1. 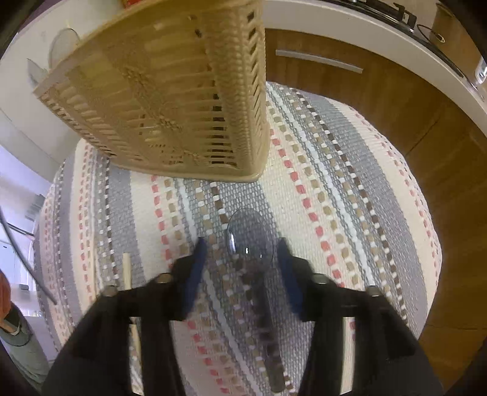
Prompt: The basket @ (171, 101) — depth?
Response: It's 7.9 centimetres away.

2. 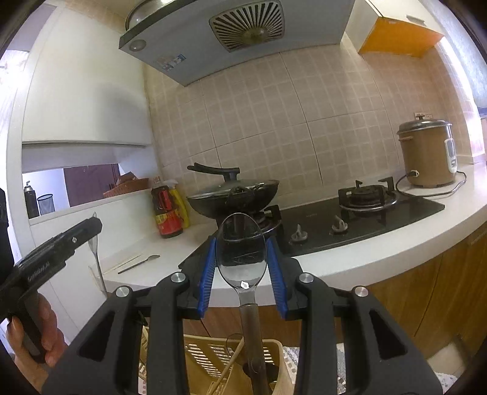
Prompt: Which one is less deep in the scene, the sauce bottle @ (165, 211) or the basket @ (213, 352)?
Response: The basket is nearer.

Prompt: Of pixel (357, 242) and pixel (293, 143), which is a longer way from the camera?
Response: Pixel (293, 143) is further away.

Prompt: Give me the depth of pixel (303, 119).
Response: It's about 77.2 centimetres away.

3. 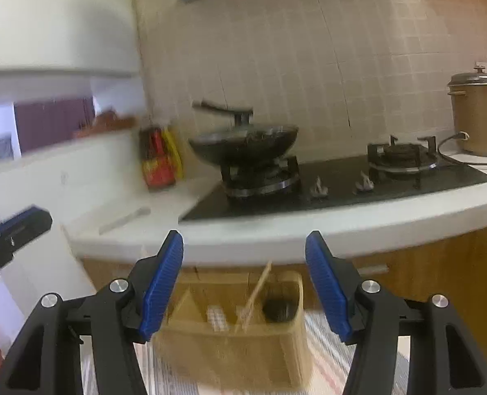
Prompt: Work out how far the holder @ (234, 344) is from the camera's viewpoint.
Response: It's about 20.2 centimetres away.

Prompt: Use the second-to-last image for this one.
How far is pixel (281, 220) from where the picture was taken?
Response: Close to 62.2 centimetres.

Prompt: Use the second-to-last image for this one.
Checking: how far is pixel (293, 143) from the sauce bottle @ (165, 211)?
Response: Roughly 65.5 centimetres.

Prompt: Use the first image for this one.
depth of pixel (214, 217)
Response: I'd estimate 15.4 centimetres.

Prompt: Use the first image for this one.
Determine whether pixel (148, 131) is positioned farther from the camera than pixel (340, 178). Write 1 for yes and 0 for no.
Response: 0

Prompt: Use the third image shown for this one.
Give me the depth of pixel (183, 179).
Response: 103.3 centimetres, roughly.

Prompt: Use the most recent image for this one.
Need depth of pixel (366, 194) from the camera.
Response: Depth: 46.6 centimetres.

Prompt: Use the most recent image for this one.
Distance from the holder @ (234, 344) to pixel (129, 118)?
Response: About 102.3 centimetres.

